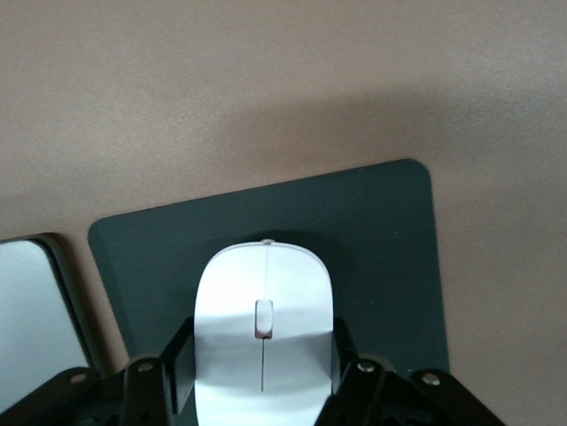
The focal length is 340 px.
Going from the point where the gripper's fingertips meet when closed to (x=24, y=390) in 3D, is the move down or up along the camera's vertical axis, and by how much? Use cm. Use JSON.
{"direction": "down", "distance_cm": 2.6}

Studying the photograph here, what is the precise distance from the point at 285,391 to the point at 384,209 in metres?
0.088

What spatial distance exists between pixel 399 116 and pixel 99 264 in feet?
0.511

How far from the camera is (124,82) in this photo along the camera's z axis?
0.147 metres

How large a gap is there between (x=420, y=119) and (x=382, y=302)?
0.284ft

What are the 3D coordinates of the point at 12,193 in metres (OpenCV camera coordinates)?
(-0.128, -0.011, 0.159)

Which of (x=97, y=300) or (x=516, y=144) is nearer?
(x=516, y=144)

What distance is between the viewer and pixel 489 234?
0.519 ft

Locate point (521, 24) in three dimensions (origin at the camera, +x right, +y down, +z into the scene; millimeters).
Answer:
(95, -77, 137)

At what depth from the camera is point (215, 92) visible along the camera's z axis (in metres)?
0.147

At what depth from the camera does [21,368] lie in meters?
0.174

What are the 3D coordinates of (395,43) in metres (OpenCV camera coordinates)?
(0.045, -0.071, 0.140)

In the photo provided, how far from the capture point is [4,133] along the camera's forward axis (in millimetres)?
153

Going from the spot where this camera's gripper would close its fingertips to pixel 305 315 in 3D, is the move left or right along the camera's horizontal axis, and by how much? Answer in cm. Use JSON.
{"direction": "right", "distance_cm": 1.8}

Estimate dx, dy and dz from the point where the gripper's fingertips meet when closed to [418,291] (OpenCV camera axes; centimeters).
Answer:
(7.4, -2.6, 0.1)

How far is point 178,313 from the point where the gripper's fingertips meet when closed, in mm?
46

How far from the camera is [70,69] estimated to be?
146 mm

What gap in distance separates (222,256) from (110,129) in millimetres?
77

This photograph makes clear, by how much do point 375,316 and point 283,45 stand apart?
0.131 metres

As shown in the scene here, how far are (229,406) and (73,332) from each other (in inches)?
3.41

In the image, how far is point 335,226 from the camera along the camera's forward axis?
0.521ft

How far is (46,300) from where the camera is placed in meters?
0.159

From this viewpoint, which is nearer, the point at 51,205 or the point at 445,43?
the point at 445,43

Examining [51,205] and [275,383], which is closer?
[275,383]

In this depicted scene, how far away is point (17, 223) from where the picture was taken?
0.163m
